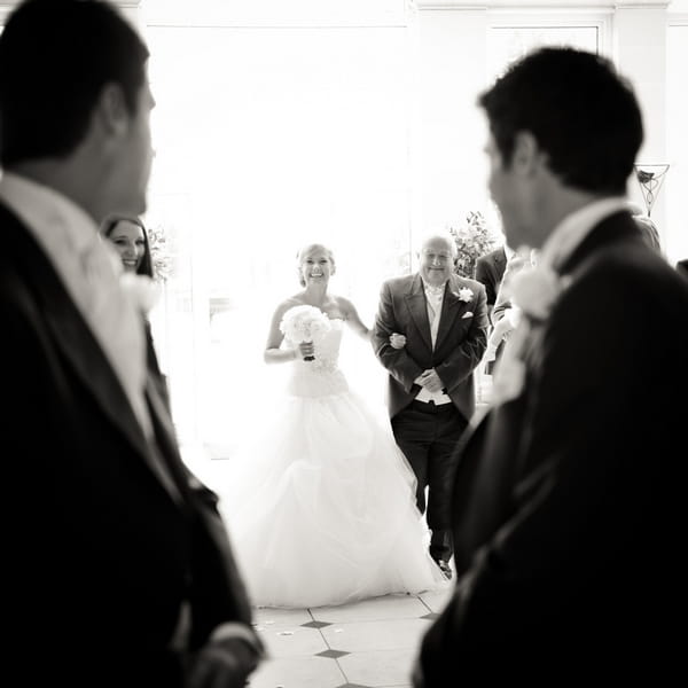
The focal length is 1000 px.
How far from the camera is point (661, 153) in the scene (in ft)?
35.4

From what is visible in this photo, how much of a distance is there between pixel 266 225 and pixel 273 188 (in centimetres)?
43

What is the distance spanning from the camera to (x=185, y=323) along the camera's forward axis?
11234 millimetres

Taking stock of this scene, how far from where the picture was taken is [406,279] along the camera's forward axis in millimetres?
6398

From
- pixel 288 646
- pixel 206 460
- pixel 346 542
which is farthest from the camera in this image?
pixel 206 460

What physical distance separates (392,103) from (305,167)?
1265 millimetres

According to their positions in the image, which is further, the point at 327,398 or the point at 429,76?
the point at 429,76

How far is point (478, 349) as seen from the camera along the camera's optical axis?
6.24 metres

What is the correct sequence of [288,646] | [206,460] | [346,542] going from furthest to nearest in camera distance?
1. [206,460]
2. [346,542]
3. [288,646]

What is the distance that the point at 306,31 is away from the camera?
11.5m

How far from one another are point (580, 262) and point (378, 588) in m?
4.26

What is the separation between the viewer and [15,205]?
1331 mm

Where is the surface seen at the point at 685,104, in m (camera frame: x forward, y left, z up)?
(11.45, -3.92, 2.74)

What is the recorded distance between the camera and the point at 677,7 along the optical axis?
1123 centimetres

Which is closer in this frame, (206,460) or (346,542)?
(346,542)

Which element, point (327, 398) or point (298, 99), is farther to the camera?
point (298, 99)

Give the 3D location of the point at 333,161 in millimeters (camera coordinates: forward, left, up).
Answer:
(11656, 127, 2138)

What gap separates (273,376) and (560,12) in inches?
268

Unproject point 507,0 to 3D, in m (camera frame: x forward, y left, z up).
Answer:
(10.90, -1.79, 3.75)

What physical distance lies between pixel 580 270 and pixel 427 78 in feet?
31.6

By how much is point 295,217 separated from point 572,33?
12.3 ft

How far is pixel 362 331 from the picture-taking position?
258 inches

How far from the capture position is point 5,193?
4.42 ft
